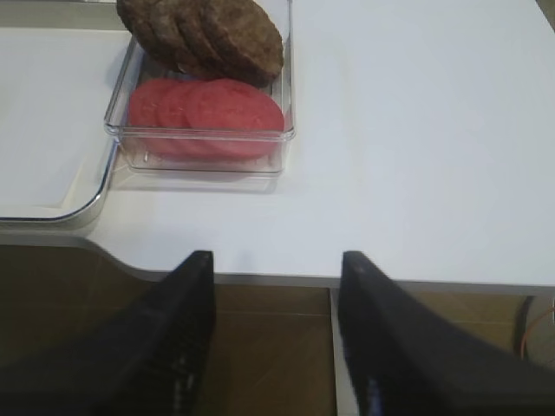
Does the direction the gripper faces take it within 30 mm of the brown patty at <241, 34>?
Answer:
No.
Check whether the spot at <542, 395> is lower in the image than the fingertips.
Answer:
Yes.
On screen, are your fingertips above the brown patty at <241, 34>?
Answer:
No.
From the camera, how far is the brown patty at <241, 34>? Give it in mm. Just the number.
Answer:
355
